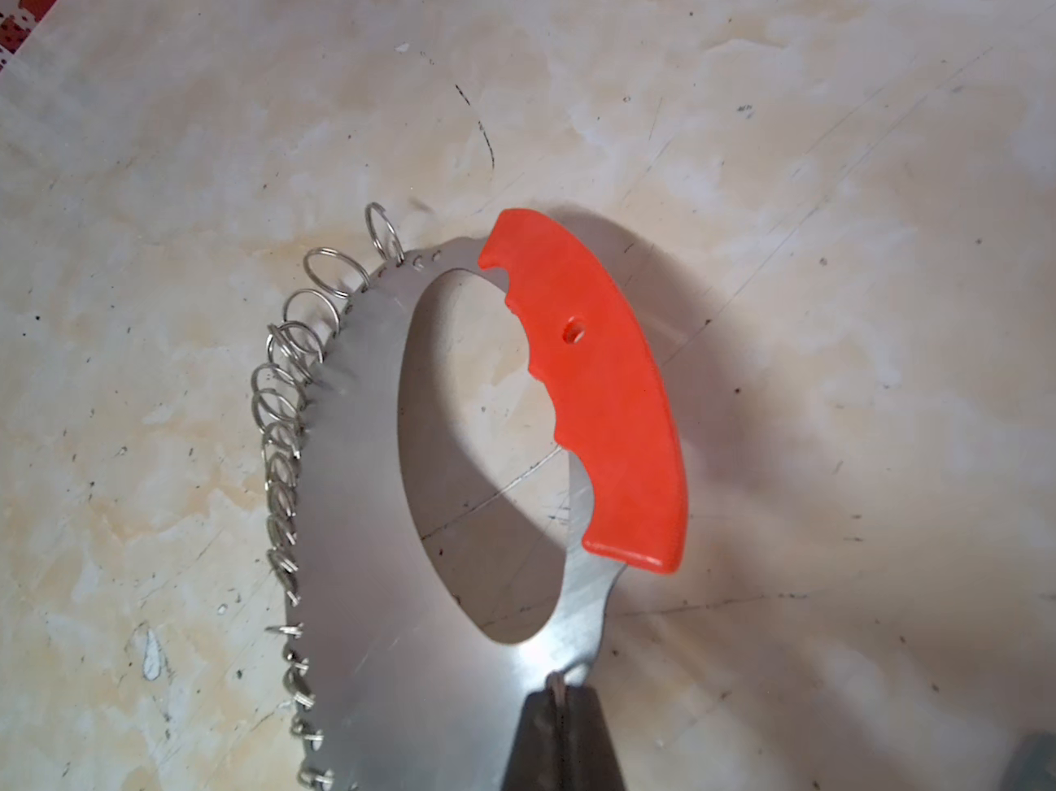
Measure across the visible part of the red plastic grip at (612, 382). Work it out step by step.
Actual size ≈ 2.6 cm
Edge pixels: (553, 404), (657, 366)
Size in the image = √((657 − 553)² + (404 − 366)²) = 111 px
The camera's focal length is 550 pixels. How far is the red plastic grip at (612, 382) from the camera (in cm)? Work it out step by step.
Depth = focal length × actual size ÷ size in the image = 550 × 2.6 ÷ 111 = 12.9 cm
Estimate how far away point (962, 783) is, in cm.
11.5
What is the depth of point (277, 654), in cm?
17.7
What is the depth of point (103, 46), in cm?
33.5
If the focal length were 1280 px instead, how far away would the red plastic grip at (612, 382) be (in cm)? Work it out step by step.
Depth = focal length × actual size ÷ size in the image = 1280 × 2.6 ÷ 111 = 30.0 cm
